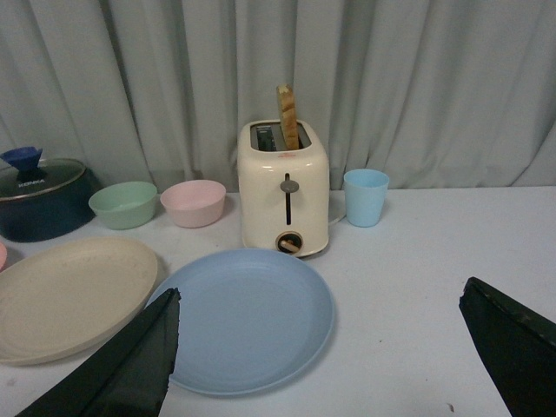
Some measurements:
Which lies at a shorter distance from the camera: the blue plate at 248,316 or the spot at pixel 461,75?
=> the blue plate at 248,316
I want to know how far the spot at pixel 422,282 is from the camera. A rough figure will do. Write numbers in words.
=> forty-eight centimetres
please estimate depth for the spot at pixel 115,170
A rough figure will do. Write numbers in words.
=> sixty-eight centimetres
How far is it from the blue plate at 248,316 over to the beige plate at 70,295? A rough figure will do. Write numbers in words.
=> twenty-five centimetres
Find the depth of the spot at pixel 486,173. A rough figure will do. Write numbers in words.
=> seventy centimetres
What's the z-distance of the beige plate at 70,295 from the camera? A rough figure will do. Write numbers in words.
=> forty-seven centimetres
Between the spot at pixel 438,161 and the spot at pixel 423,310, which is further from where the shot was taken?
=> the spot at pixel 438,161
